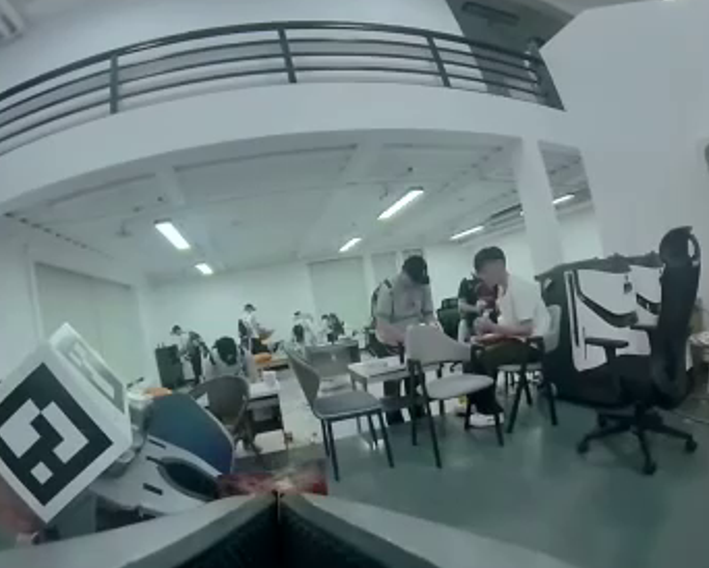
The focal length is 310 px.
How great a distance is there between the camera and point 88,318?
3854 mm

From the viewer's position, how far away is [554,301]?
2664 millimetres

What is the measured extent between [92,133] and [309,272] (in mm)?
5043

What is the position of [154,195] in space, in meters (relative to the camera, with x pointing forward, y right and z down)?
(3.123, -2.228, -1.099)

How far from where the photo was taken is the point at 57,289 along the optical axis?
10.230ft

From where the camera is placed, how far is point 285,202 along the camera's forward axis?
14.163 ft

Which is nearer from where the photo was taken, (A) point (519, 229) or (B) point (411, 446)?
(B) point (411, 446)

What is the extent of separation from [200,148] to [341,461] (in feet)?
8.754

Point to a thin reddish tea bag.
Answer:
[276,477]

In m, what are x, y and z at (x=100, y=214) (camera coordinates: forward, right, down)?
(3.029, -2.995, -0.972)

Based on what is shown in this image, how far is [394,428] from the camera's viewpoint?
258.5cm

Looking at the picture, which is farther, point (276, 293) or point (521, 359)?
point (276, 293)

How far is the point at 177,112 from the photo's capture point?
2.173m

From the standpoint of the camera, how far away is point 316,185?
161.41 inches

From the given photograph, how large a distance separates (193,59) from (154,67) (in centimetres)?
37.7

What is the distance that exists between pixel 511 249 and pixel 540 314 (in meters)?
6.238

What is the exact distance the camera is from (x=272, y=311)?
6383mm

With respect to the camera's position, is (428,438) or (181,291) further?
(181,291)
